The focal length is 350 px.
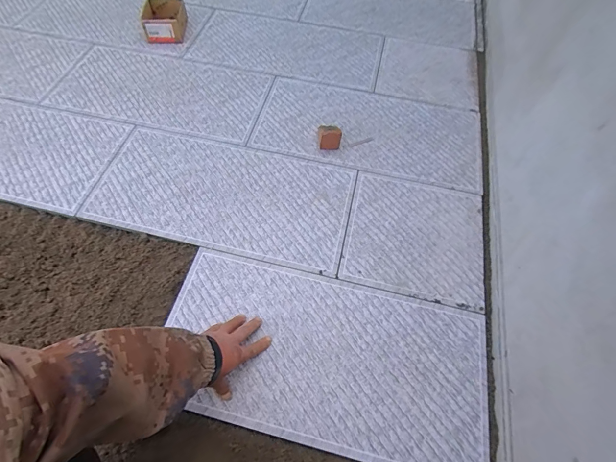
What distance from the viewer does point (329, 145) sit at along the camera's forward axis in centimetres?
86.8

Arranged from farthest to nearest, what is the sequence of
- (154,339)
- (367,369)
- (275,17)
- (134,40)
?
(275,17), (134,40), (367,369), (154,339)

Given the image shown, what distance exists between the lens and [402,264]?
742 mm

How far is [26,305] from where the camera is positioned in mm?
653

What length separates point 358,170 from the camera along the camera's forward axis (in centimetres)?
86.7

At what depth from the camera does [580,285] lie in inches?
19.14

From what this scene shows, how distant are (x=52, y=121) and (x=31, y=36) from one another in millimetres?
410

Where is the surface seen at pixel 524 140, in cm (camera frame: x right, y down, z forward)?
(44.8, -18.8, 74.1)

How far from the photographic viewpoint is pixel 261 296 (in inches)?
26.99

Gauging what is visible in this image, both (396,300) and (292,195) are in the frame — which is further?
(292,195)

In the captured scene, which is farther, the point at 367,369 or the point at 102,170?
the point at 102,170

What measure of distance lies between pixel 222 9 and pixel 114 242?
3.000 feet

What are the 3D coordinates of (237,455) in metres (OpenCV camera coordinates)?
(-0.117, 0.372, 0.563)

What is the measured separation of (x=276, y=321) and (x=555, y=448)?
0.446 meters

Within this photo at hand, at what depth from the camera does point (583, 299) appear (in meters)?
0.474

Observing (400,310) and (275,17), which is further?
(275,17)

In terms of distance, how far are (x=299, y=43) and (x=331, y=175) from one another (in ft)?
1.749

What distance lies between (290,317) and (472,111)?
2.559ft

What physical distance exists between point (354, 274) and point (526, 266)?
1.004 ft

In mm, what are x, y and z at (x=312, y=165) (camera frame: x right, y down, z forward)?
(8, -161, 862)

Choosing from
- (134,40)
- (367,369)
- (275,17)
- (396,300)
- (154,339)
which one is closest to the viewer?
(154,339)

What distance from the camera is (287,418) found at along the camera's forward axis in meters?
0.579

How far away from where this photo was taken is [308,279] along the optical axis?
712 millimetres
